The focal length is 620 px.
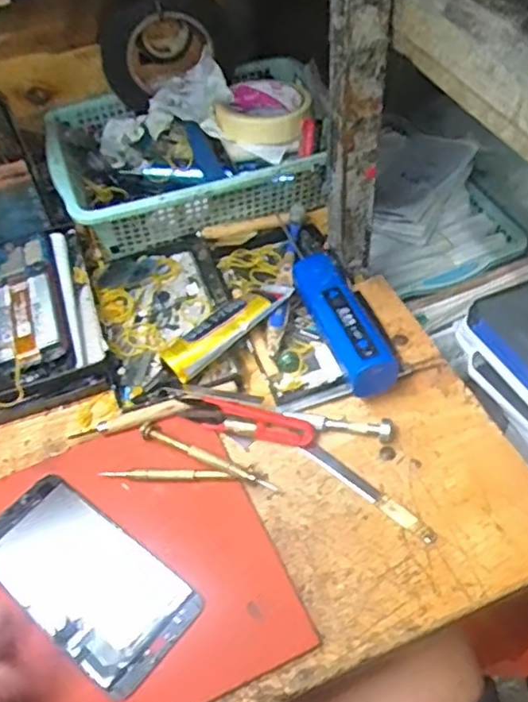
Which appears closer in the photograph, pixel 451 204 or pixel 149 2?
pixel 149 2

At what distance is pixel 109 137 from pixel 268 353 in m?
0.291

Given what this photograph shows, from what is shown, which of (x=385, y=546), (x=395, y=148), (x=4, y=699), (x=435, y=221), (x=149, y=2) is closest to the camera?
(x=4, y=699)

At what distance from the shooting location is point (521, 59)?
0.322 m

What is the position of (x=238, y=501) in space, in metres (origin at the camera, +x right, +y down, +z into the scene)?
(-0.017, 0.104, 0.423)

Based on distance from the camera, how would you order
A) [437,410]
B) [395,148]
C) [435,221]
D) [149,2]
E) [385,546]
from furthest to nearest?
[395,148], [435,221], [149,2], [437,410], [385,546]

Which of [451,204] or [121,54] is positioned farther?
[451,204]

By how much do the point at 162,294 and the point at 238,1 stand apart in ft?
0.968

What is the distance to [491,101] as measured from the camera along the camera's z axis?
344 millimetres

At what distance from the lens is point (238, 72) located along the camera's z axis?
25.21 inches

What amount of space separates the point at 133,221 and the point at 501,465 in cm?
35.6

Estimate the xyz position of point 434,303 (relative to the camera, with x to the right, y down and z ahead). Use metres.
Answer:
(0.174, -0.048, 0.633)

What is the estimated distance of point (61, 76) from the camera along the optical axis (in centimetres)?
57.9

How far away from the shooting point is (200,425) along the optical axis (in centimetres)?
45.7

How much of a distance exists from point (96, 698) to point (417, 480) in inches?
9.55

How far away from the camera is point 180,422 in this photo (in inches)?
18.17

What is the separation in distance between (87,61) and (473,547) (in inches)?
19.83

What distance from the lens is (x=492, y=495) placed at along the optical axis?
415mm

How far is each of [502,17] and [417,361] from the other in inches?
9.36

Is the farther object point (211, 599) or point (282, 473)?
point (282, 473)

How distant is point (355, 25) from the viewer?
1.291 feet

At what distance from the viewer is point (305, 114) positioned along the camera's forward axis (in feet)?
1.878

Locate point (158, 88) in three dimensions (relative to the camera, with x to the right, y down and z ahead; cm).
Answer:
(-10.1, -25.2, 61.3)
